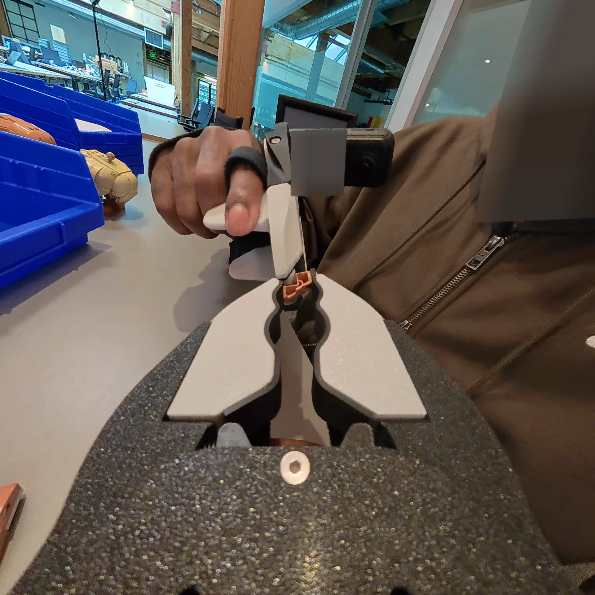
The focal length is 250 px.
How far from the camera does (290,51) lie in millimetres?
4069

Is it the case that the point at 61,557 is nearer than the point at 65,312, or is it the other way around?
the point at 61,557

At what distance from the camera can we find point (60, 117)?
543mm

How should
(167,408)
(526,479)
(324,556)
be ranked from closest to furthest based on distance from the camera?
(324,556) → (167,408) → (526,479)

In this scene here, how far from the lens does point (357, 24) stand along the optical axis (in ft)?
7.608

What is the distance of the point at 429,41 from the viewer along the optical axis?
168.6 cm

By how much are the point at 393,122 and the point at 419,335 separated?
7.845 ft

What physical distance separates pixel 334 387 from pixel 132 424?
52 millimetres

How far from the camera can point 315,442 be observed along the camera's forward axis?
0.602 feet

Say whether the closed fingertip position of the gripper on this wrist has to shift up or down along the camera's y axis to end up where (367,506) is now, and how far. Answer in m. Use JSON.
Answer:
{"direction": "down", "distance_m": 0.047}

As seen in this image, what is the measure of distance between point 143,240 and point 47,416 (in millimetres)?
262

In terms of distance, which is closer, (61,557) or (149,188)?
(61,557)

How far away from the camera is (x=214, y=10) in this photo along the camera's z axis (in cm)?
478.6

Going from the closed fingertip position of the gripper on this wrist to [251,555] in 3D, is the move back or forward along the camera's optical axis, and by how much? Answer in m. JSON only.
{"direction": "back", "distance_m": 0.105}

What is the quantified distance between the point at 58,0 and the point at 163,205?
23.397ft

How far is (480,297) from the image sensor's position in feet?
0.728

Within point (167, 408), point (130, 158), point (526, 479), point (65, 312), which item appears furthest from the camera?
point (130, 158)

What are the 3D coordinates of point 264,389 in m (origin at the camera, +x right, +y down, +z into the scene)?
(-0.009, 0.026, 0.070)

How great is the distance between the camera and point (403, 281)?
27.1 centimetres

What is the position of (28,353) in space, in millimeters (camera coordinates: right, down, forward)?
(-198, 41, 183)

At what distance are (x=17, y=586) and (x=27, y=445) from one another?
15.2cm

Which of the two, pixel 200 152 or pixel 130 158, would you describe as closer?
pixel 200 152

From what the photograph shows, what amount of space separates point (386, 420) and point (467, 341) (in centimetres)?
19.7

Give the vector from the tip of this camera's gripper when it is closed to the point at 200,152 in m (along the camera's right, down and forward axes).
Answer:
(-0.069, -0.095, 0.037)

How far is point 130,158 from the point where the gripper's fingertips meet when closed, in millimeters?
818

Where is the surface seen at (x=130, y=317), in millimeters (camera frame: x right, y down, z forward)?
(-157, 19, 235)

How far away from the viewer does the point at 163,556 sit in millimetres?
40
